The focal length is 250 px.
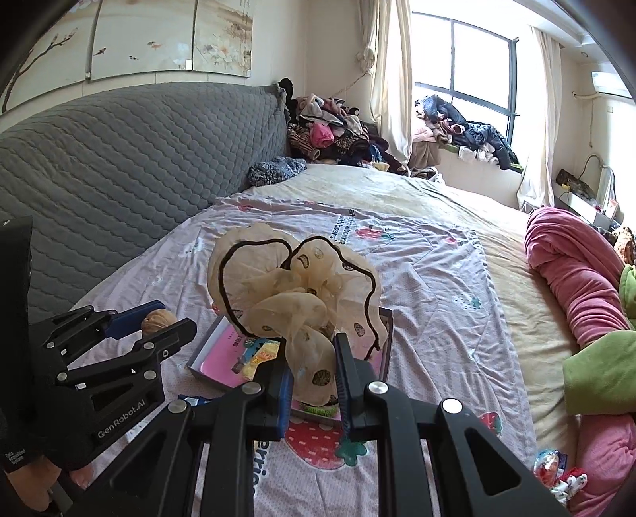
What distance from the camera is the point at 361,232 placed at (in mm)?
726

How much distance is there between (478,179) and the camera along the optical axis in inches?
82.35

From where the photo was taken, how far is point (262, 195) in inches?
40.33

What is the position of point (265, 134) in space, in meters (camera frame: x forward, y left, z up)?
(1.267, 0.299, 0.866)

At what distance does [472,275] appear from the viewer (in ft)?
1.840

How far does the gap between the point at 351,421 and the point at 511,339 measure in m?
0.551

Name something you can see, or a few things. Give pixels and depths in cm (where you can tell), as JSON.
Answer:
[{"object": "walnut", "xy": [158, 319], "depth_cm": 15.1}, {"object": "cream frilly scrunchie", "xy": [294, 294]}]

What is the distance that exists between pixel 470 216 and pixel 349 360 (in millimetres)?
1137

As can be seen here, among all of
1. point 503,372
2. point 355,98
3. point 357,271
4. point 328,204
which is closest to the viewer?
point 357,271

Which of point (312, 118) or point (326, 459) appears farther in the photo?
point (312, 118)

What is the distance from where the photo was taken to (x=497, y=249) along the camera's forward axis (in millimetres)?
711

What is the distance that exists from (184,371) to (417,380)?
39.7 cm

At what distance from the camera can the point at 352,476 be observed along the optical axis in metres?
0.239

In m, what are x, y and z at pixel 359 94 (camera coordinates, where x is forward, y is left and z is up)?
(1.914, -0.437, 1.834)

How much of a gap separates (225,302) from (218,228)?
704 millimetres

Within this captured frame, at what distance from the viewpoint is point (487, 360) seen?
36.8 cm

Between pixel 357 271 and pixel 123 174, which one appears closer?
pixel 357 271

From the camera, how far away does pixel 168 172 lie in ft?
2.412
